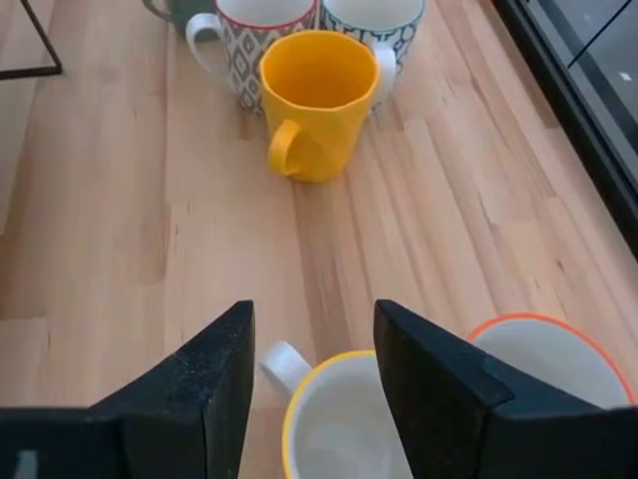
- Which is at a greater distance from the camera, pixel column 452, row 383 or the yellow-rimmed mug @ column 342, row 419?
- The yellow-rimmed mug @ column 342, row 419.
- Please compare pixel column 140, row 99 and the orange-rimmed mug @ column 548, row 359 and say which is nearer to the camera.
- The orange-rimmed mug @ column 548, row 359.
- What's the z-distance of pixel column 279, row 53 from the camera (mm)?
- 338 millimetres.
